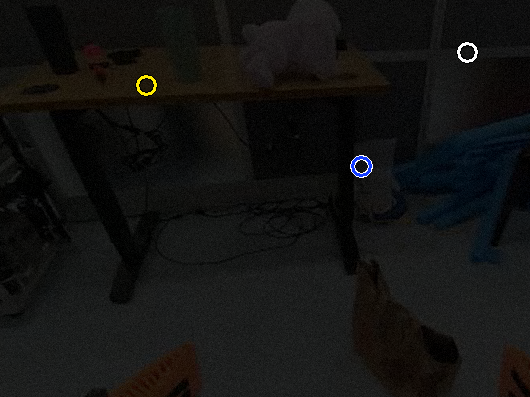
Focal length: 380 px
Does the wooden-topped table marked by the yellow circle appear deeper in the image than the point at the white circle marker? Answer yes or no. No
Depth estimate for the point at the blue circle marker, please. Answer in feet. 5.6 feet
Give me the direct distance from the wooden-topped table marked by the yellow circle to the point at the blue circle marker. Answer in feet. 2.9 feet
